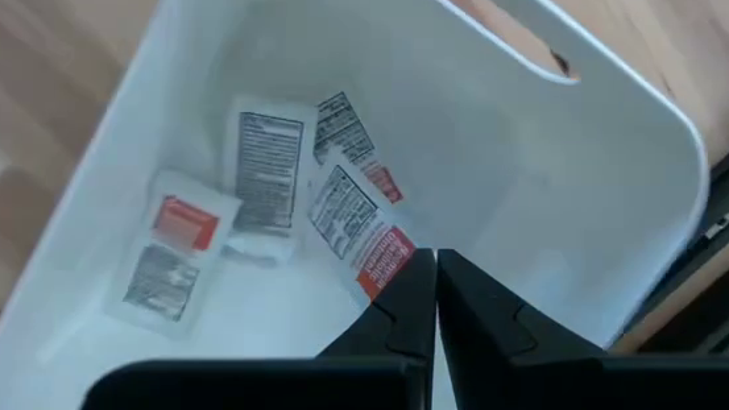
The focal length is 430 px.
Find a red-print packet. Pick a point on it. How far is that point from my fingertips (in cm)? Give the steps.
Where the fingertips would meet: pixel (440, 263), depth ≈ 10.9 cm
Red-print packet: pixel (156, 295), depth ≈ 17.3 cm
Forward = object depth − fingertip depth = 17.3 − 10.9 = 6.4 cm
Right of the fingertips ≈ -11.0 cm
Down from the fingertips ≈ 2.5 cm
Total distance = √(forward² + right² + down²) = √(6.4² + (-11.0)² + 2.5²) = 13.0 cm
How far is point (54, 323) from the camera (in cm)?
16.5
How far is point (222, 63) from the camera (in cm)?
15.9
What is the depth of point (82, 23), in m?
0.146
